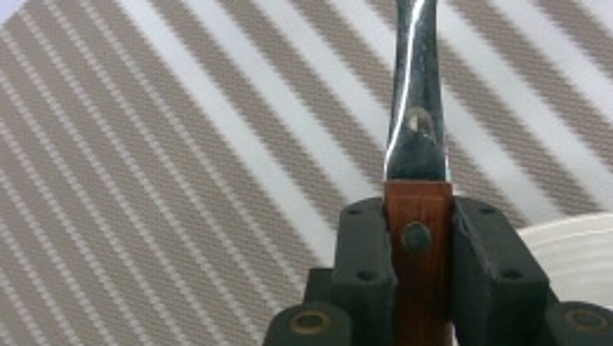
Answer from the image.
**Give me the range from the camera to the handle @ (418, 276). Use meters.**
roughly 0.088 m

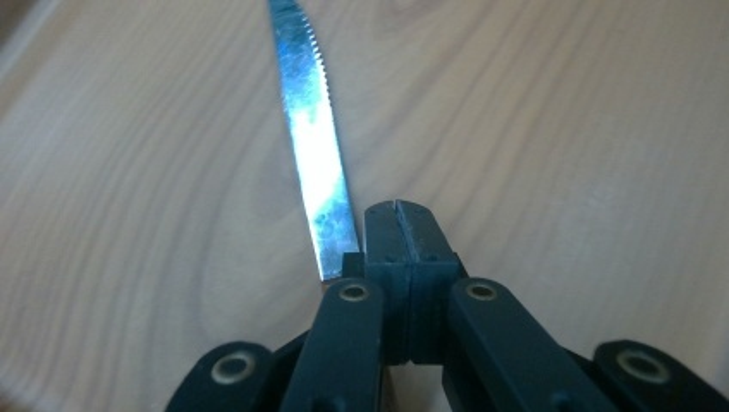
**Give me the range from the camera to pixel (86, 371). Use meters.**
roughly 0.112 m

